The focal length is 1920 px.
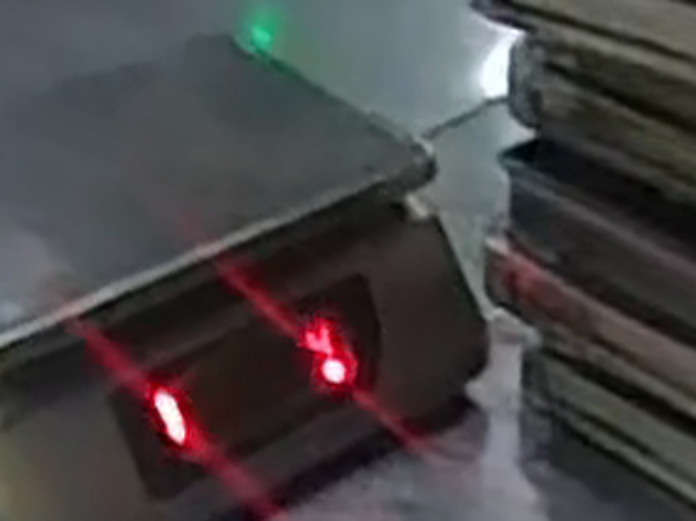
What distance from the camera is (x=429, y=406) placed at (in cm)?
90.8

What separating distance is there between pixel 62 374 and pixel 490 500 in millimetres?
186

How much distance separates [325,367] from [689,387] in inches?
6.31

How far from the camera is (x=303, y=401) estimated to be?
2.657 feet

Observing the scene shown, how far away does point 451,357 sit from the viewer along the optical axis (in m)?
0.88

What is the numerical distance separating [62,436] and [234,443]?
0.07m

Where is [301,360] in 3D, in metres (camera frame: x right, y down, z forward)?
(-0.019, 0.042, 0.817)

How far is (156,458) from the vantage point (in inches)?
30.67

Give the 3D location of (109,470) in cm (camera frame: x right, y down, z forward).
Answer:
(-9.4, 8.3, 77.2)

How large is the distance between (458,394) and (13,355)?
0.23m

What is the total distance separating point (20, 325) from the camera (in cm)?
75.6

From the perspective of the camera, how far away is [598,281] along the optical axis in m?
0.76

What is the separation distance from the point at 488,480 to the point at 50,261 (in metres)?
0.21

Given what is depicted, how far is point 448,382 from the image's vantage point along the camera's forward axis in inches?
35.02

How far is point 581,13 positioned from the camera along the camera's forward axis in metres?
0.81

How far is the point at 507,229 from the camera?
2.577 ft

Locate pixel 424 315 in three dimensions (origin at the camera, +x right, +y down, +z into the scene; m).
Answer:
(0.034, 0.025, 0.865)

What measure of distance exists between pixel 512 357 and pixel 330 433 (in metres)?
0.11
